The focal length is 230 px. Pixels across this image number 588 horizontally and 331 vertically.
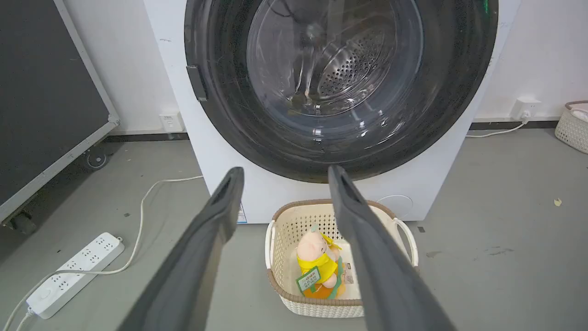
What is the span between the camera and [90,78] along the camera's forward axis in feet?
2.97

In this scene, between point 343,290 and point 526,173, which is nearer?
point 343,290

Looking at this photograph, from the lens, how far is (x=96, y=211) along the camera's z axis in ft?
2.63

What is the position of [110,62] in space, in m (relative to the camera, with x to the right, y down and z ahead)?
(-0.767, -0.418, 0.926)

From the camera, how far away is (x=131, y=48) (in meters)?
0.89

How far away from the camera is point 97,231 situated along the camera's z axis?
72.9 cm

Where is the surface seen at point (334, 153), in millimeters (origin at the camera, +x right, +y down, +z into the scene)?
(90, -13, 467)

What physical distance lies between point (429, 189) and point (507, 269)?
29.6 cm

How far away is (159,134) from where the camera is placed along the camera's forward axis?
45.09 inches

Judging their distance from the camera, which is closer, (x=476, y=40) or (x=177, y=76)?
(x=476, y=40)

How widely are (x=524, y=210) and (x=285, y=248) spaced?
0.78 meters

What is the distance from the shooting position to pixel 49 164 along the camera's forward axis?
74.8cm

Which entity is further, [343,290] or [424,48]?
[343,290]

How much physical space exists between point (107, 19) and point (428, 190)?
126.0cm

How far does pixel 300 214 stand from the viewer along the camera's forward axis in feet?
1.91

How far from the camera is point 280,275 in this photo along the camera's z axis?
0.48m

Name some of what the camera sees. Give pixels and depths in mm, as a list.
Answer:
- door (220, 111): 417 mm

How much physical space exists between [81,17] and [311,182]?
3.599ft
